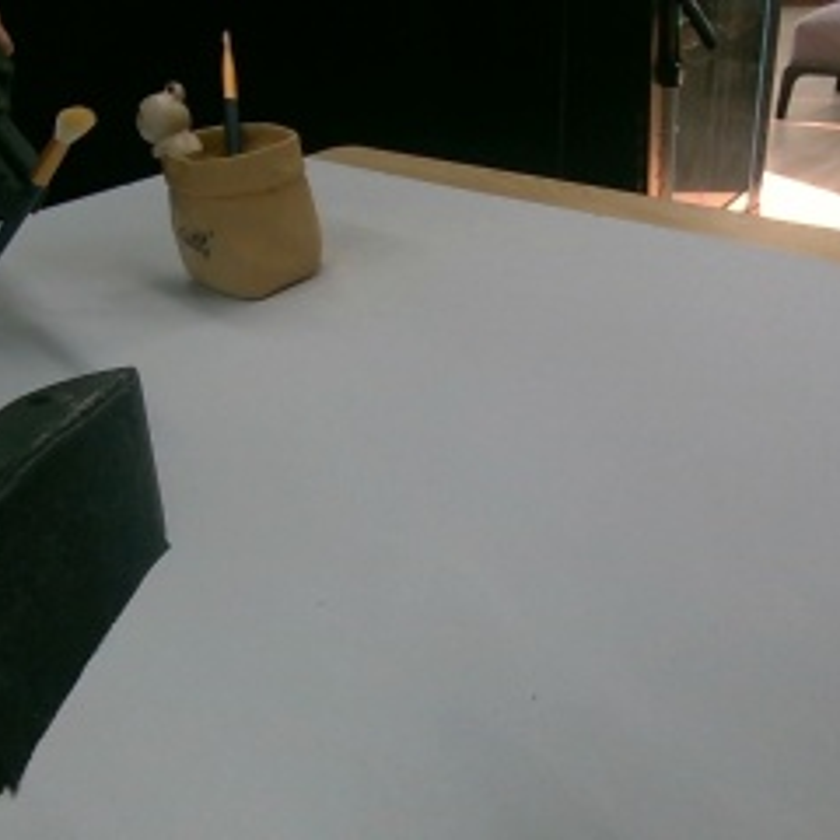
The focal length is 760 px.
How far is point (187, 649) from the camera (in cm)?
21.2
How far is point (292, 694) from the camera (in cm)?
19.5
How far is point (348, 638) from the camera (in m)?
0.209
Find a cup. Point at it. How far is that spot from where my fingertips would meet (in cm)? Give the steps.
Where the fingertips would meet: pixel (552, 463), depth ≈ 11.2 cm
Cup: pixel (243, 215), depth ≈ 38.7 cm
Forward = object depth − fingertip depth = 38.7 − 11.2 = 27.5 cm
Right of the fingertips ≈ -13.5 cm
Down from the fingertips ≈ -11.0 cm
Total distance = √(forward² + right² + down²) = √(27.5² + (-13.5)² + (-11.0)²) = 32.5 cm
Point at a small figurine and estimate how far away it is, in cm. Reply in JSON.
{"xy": [162, 120], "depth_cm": 38.7}
